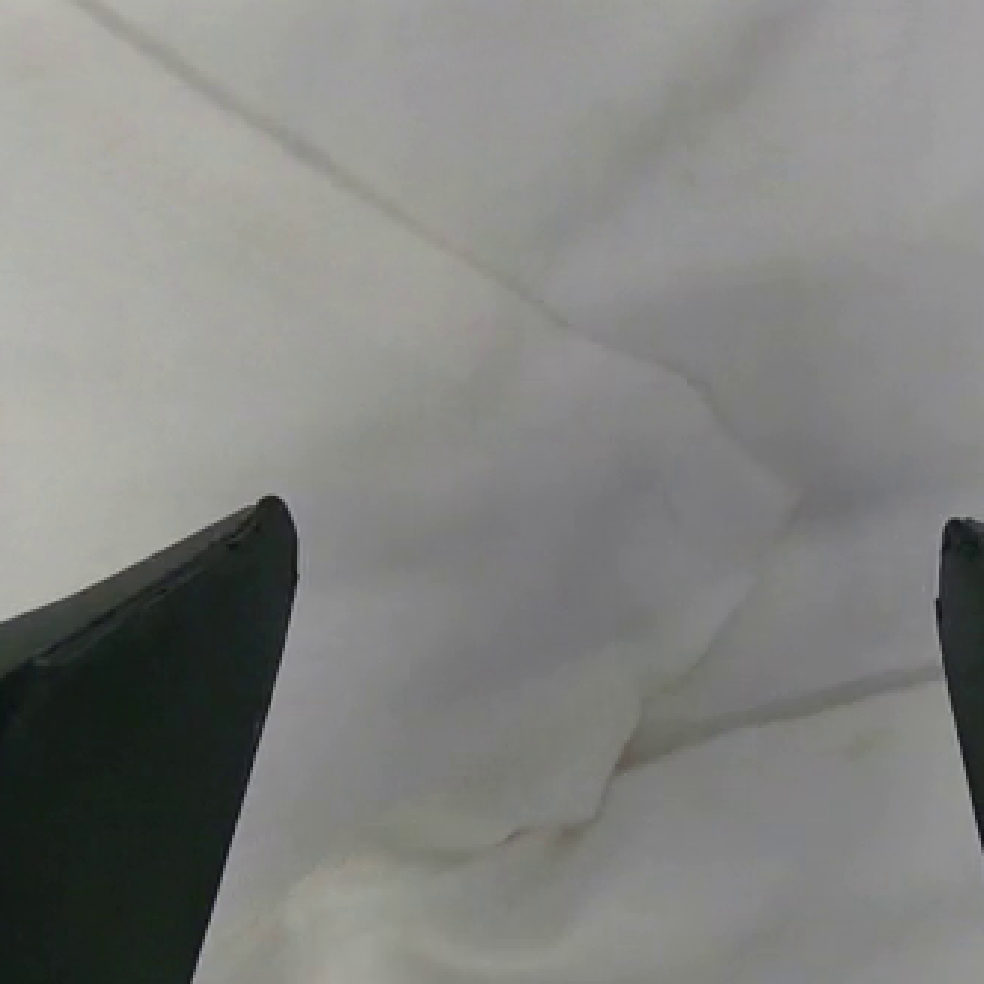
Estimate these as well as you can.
* **L/R offset from the gripper to the cloth at [872, 114]:** 4.9 centimeters to the right
* **the cloth at [872, 114] along-axis offset from the fingertips:** 12.1 centimeters
